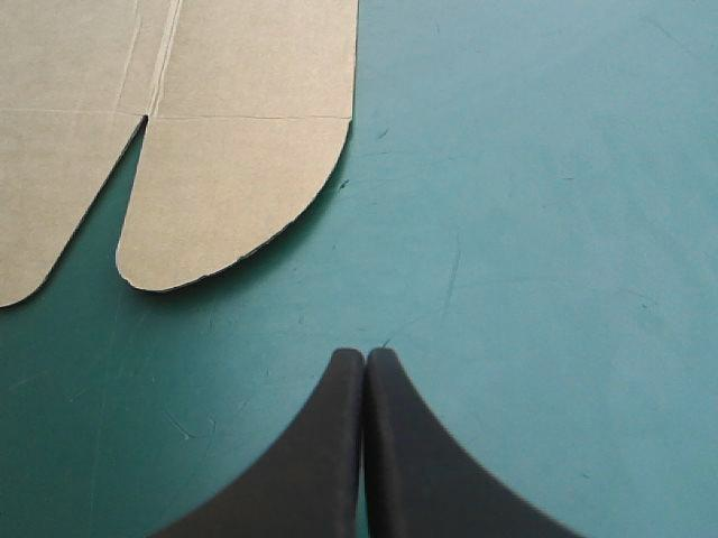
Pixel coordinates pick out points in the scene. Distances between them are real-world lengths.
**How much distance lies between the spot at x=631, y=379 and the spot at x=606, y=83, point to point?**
Best guess: 14.4 centimeters.

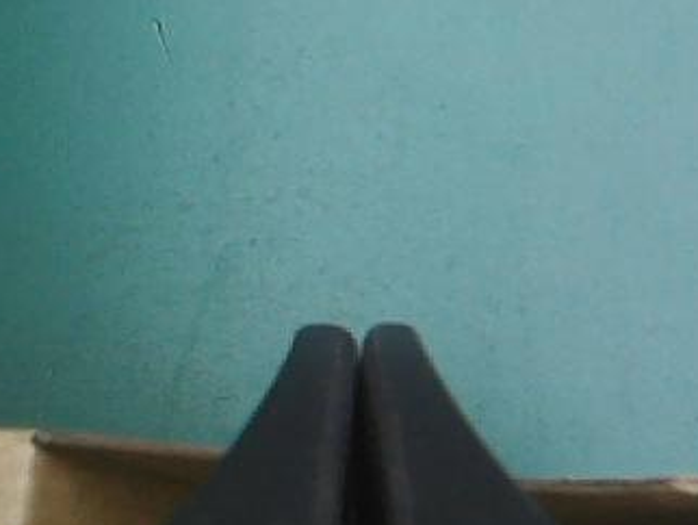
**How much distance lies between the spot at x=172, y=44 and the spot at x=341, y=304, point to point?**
Best guess: 11.1 centimeters.

